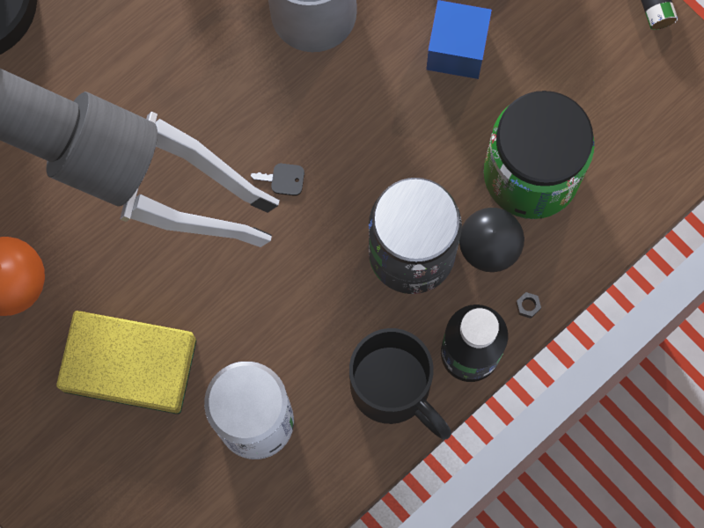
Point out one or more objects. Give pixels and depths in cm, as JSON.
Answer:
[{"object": "mug", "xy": [394, 379], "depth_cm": 133.5}, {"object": "block", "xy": [458, 39], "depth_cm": 136.0}]

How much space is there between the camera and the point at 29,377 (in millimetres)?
1343

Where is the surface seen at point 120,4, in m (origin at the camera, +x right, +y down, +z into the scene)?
(-0.215, -0.241, 1.423)

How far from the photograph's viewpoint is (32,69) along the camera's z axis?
140.9 centimetres

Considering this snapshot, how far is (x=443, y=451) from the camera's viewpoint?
2.25 metres

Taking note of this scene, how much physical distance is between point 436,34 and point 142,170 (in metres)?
0.32

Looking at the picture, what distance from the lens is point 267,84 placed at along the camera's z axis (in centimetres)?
140.3

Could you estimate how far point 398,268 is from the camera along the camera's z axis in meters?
1.27

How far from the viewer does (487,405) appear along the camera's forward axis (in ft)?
7.43

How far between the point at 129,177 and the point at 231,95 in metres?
0.24

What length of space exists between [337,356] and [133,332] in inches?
7.04

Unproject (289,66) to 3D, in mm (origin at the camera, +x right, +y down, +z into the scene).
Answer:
(-57, -181, 1407)

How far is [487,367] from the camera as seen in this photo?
127.4 centimetres

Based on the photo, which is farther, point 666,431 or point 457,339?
point 666,431

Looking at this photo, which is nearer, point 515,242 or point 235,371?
point 235,371

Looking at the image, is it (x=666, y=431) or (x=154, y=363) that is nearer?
(x=154, y=363)

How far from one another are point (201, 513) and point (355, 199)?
1.013 ft

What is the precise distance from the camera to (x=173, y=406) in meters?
1.31
